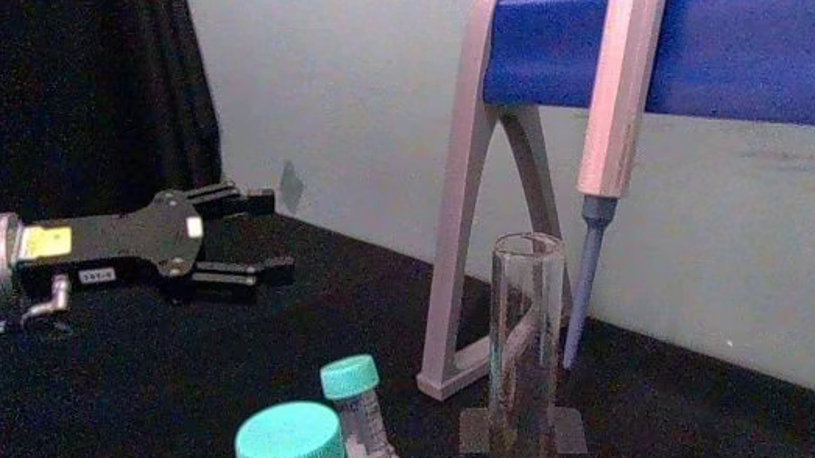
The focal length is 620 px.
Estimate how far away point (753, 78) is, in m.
0.286
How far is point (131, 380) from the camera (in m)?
0.475
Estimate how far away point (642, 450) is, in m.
0.370
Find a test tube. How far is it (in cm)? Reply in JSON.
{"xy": [529, 262], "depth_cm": 12.7}
